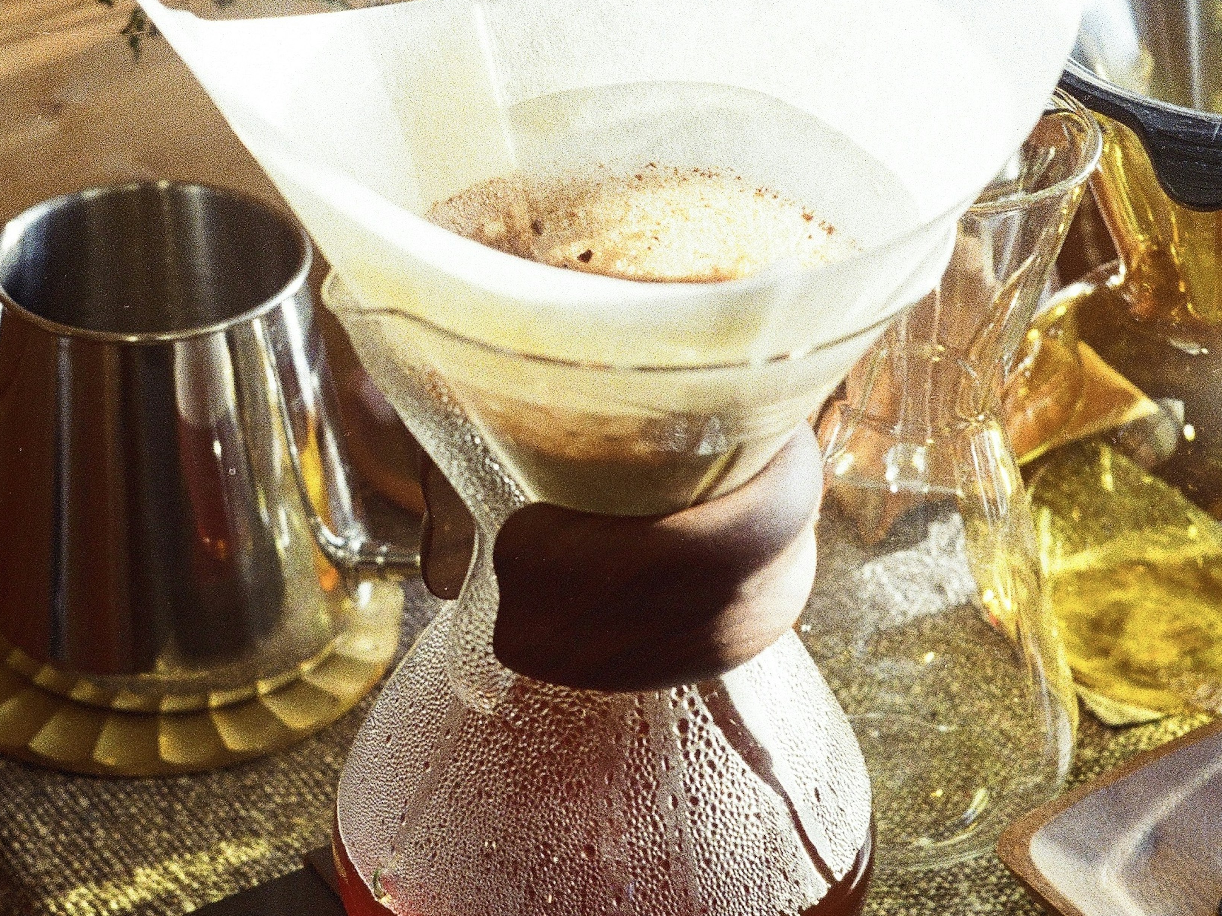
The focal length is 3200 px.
**Compare the depth of the brass coaster plate seen at <123, 732> and the point at <665, 425>; which is closer to the camera? Format: JSON**
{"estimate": "point at <665, 425>"}

**How far is the white paper filter seen at <680, 78> from where the picture was taken? Measure in cm. Format: JSON**
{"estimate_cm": 76}

**please estimate depth for the chemex glass carafe seen at <606, 709>
Measure in cm. Format: JSON**
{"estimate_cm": 76}

**camera to the point at <256, 397> distance pls
Measure in cm. Format: JSON**
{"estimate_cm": 92}

**Distance of the point at <883, 458> from camera < 40 cm? Format: JSON**
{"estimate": false}

